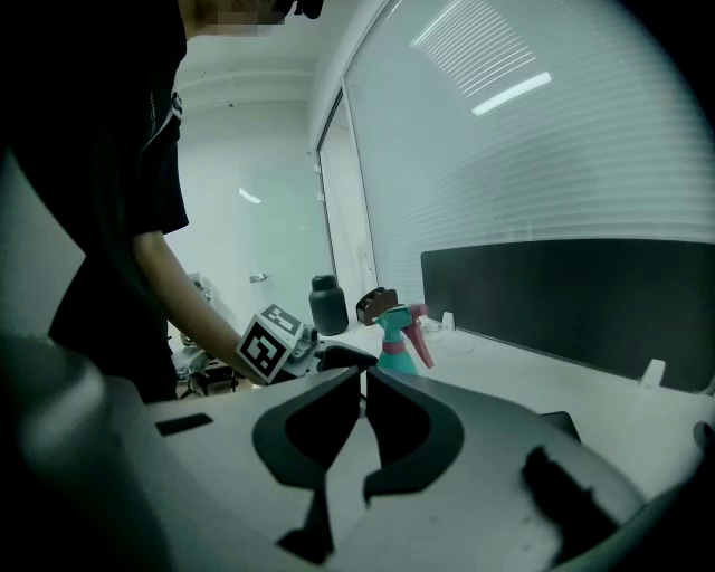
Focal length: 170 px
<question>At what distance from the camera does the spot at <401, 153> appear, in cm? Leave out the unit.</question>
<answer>55.5</answer>
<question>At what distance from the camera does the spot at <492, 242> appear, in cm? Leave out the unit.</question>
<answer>36.5</answer>
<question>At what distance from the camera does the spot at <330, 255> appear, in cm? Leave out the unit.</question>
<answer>196.5</answer>
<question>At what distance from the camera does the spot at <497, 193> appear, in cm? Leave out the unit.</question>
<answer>31.5</answer>
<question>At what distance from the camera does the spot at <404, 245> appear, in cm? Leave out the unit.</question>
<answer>67.7</answer>
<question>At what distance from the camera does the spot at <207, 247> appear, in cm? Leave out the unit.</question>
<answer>148.5</answer>
